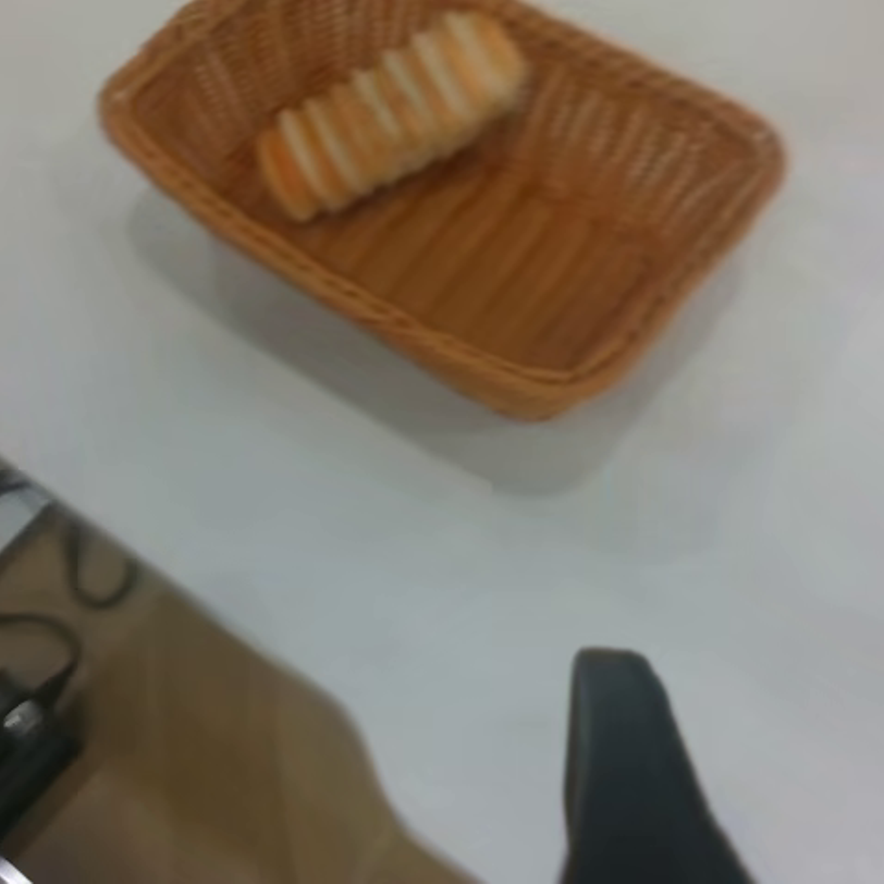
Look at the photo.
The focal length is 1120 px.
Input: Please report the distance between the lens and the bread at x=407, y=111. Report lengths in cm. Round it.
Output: 57 centimetres
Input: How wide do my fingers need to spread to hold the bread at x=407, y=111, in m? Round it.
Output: 0.06 metres
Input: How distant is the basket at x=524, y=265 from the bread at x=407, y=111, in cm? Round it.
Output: 10 centimetres
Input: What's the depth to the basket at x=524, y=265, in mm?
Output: 594 millimetres
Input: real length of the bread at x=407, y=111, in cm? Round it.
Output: 14 centimetres
